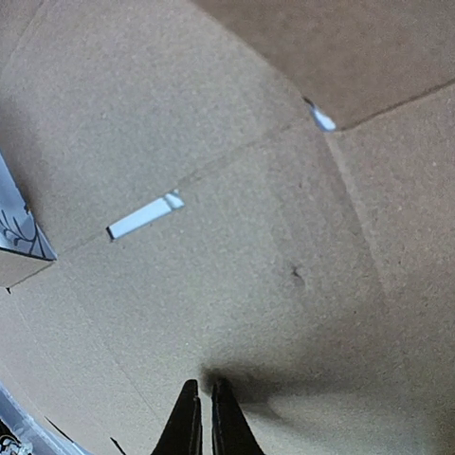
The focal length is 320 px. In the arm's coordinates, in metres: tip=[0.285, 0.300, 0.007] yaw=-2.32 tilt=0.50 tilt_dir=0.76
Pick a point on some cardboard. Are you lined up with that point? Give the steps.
Cardboard: at (324, 272)
Spot straight below the gripper: (211, 385)
Offset right in the image ≈ 0.027 m
Offset up in the image ≈ 0.050 m
Image right, in the arm's axes = (cos(yaw), sin(yaw)) = (cos(-2.32), sin(-2.32)) = (-0.681, -0.732)
Image up, in the arm's axes = (-sin(yaw), cos(yaw)) = (0.732, -0.681)
Move = offset right × image right + offset up × image up = 0.027 × (-0.681, -0.732) + 0.050 × (0.732, -0.681) = (0.018, -0.054) m
New position = tip + move = (0.285, 0.300) + (0.018, -0.054) = (0.303, 0.246) m
Length of the move = √(0.018² + (-0.054)²) = 0.057 m
Lined up (within 0.02 m)? 0.057 ≥ 0.02, so no
